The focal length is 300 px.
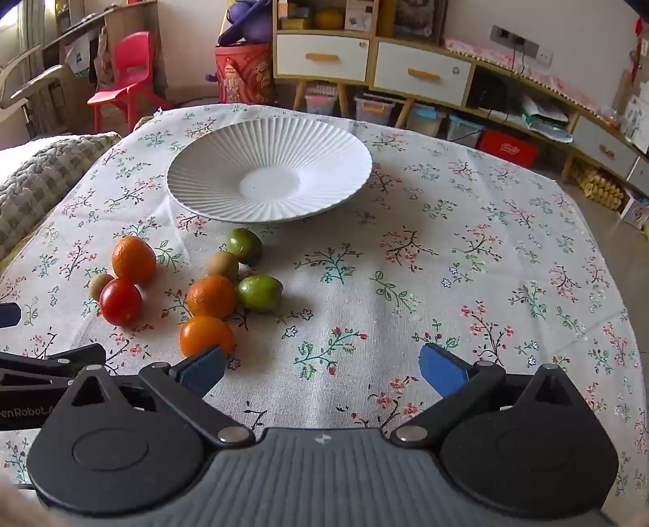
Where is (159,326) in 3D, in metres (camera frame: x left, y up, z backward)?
(0.124, -0.039, -0.205)

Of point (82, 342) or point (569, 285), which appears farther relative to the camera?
point (569, 285)

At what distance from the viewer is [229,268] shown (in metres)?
0.223

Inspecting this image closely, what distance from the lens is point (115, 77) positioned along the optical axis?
101.3 centimetres

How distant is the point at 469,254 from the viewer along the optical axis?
0.273 m

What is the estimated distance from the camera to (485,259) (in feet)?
0.887

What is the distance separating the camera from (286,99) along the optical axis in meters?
1.233

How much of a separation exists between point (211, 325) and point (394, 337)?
0.127m

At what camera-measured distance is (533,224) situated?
0.321 metres

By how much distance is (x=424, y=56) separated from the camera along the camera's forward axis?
33.20 inches

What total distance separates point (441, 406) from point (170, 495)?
62mm

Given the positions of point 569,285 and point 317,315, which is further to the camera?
point 569,285

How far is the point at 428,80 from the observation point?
91.8 cm

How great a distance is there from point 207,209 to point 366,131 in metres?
0.292

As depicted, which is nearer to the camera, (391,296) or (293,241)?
(391,296)

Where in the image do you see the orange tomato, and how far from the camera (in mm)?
[207,336], 179 mm

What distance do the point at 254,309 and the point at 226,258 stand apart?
0.047 meters

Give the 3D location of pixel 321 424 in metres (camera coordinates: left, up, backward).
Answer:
(0.000, -0.090, -0.167)
